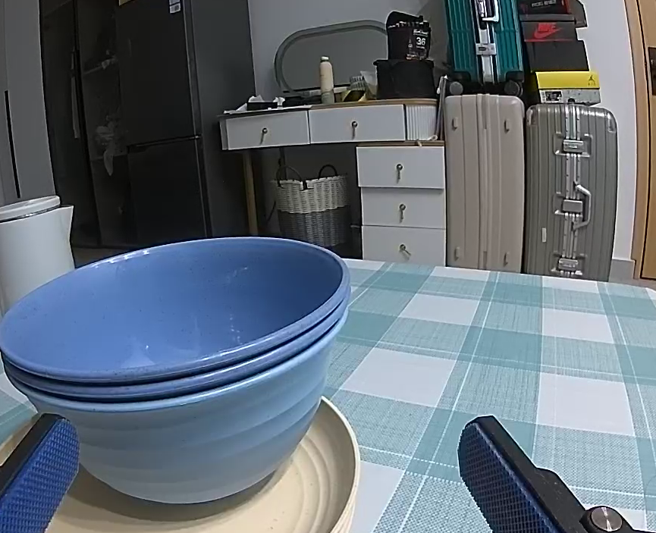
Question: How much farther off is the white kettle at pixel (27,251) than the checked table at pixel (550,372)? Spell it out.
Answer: twenty-eight centimetres

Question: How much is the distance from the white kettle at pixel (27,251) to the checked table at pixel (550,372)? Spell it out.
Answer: seventy-seven centimetres

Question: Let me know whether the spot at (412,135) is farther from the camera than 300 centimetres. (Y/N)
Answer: N

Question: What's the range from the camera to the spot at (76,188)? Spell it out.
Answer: two hundred eighty-two centimetres

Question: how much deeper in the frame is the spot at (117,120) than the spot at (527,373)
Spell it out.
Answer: two hundred twelve centimetres

